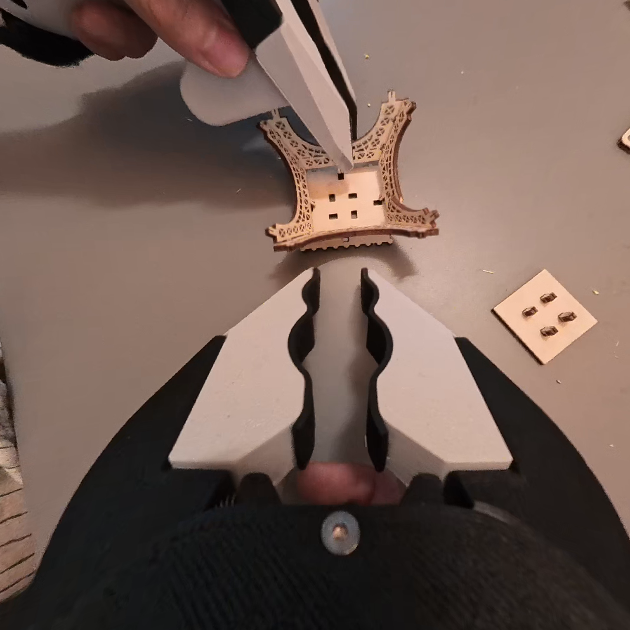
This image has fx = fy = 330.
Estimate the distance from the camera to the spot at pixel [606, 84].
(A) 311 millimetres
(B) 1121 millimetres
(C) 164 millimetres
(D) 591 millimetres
C
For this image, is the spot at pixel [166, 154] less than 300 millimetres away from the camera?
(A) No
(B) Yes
B
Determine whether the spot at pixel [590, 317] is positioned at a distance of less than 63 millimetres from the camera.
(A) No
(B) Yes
A
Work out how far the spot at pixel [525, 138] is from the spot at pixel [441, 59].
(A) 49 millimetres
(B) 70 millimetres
B
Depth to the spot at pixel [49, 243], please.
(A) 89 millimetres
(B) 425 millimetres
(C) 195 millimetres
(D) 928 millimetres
C
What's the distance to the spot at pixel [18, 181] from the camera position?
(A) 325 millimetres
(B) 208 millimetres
B
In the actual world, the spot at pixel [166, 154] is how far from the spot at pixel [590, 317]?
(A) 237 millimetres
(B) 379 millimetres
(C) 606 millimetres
A
